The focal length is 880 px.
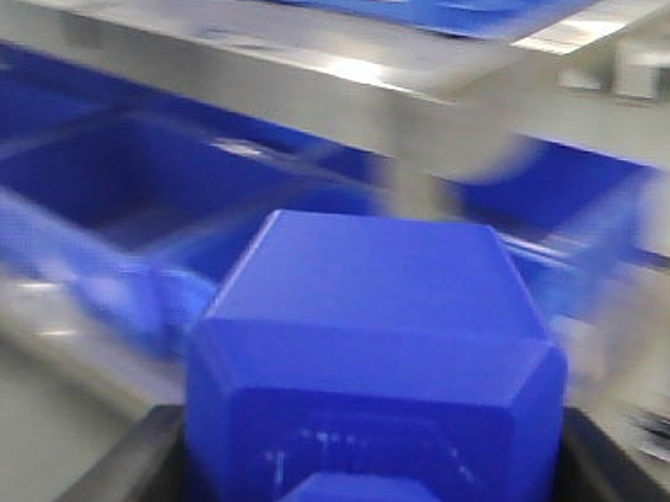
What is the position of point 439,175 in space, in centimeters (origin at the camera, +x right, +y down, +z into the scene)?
(7.9, -5.7, 66.4)

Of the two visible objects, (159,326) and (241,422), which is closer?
(241,422)

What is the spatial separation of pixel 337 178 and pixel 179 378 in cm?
38.8

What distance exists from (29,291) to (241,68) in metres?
0.781

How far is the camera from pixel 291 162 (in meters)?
1.393

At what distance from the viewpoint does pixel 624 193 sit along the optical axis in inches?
45.40

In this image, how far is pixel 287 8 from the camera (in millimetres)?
923

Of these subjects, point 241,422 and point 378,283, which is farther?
point 378,283

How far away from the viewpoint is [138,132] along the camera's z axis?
5.224 feet

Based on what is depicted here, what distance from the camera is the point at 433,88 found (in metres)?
0.670

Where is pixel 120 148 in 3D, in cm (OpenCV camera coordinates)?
(-38.4, -18.4, 160.2)

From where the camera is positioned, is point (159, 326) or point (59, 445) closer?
point (159, 326)

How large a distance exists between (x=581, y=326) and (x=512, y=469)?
1053 millimetres

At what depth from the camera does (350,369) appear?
0.100 meters

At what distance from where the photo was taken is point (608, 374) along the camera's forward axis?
1.126m

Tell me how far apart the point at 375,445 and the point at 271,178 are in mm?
1324

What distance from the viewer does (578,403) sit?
1000mm
